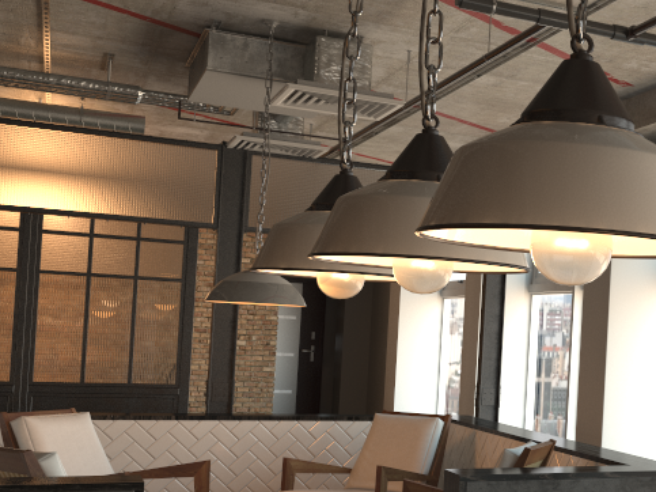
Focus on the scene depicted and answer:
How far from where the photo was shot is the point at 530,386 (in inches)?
407

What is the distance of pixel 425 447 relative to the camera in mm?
7631

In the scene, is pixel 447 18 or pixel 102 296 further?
pixel 102 296

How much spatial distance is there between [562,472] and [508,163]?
4.16 m

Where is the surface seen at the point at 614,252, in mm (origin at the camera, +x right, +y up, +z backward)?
(363, -3, -1530)

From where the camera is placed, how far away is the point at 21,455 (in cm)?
527

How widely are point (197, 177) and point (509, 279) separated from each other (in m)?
2.76

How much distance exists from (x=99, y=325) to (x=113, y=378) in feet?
1.37

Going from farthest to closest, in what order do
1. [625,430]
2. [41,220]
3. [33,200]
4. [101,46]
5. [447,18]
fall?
[41,220], [33,200], [101,46], [625,430], [447,18]

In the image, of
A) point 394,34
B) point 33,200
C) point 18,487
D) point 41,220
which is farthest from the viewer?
point 41,220

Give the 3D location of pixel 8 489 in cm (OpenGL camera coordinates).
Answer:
(-106, -89, -479)

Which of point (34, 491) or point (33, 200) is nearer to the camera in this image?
point (34, 491)

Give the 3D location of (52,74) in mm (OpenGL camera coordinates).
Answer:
(-1563, 1042, -8353)

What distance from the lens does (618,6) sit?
221 inches

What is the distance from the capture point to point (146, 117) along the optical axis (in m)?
10.7

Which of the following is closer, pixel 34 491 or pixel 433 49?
pixel 34 491

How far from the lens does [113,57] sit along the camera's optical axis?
8.35 metres

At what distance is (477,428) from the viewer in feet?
25.9

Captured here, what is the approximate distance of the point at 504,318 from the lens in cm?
1036

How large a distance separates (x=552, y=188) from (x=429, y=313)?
1195 centimetres

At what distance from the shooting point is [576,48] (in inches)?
54.8

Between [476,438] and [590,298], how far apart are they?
1.23m

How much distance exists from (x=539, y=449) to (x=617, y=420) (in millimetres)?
1972
